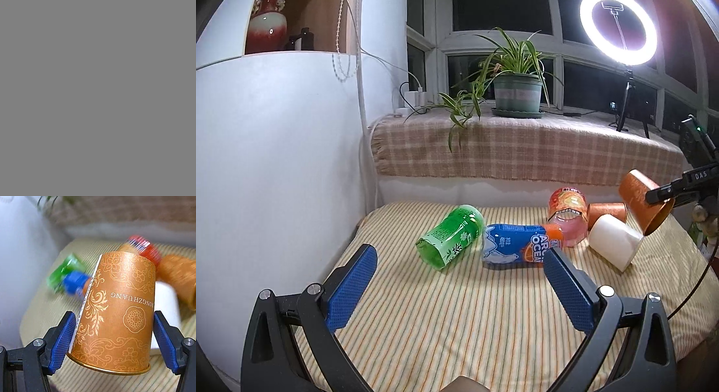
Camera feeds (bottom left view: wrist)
The image puts the orange patterned paper cup at (116,317) at a depth of 3.7 inches.
The orange patterned paper cup at (116,317) is roughly 2.2 inches across.
